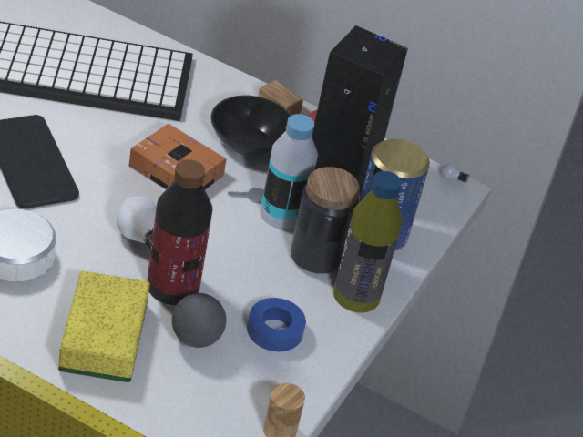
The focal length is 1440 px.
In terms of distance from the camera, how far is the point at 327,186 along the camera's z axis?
1.548 m

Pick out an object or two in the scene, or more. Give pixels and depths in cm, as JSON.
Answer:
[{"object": "bottle", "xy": [179, 236], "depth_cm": 147.2}, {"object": "sponge", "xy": [104, 327], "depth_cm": 145.2}]

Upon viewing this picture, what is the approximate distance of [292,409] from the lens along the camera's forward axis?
1.390m

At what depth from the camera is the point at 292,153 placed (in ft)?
5.210

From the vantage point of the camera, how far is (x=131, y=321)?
1464mm

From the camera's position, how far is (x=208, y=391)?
145.8 centimetres

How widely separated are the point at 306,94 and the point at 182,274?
2.817 feet

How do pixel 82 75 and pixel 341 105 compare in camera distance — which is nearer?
pixel 341 105

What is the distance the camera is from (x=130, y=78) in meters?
1.792

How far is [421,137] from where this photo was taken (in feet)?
7.382

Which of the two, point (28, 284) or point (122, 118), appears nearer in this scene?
point (28, 284)

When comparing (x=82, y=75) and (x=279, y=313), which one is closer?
(x=279, y=313)

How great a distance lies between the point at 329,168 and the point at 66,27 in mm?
496

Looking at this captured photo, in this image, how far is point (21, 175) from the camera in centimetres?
164.2

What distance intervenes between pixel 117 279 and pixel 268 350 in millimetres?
175

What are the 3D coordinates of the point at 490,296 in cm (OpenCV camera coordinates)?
(32.7, 12.8, 236.1)

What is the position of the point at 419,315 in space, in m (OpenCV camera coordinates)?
(0.220, 0.166, 2.463)

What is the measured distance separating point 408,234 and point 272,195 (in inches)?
6.45
